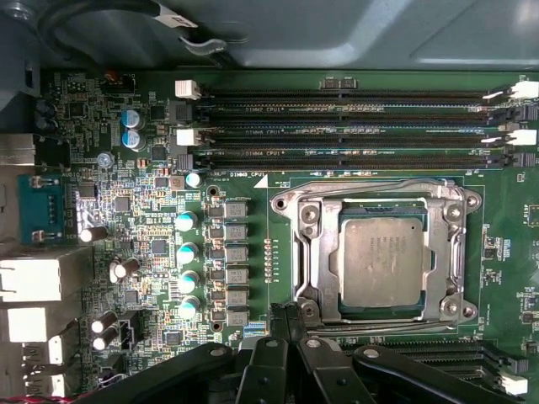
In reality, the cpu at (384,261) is 40 millimetres wide.
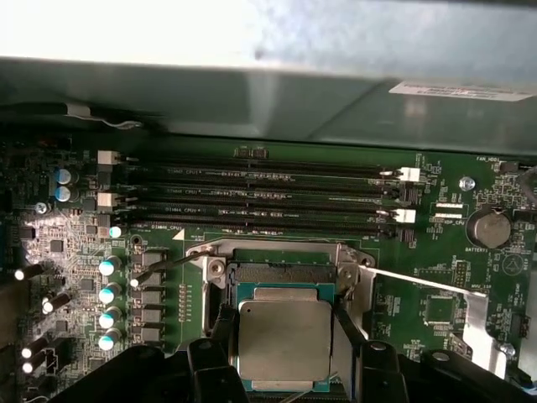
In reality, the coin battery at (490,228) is 23 millimetres wide.
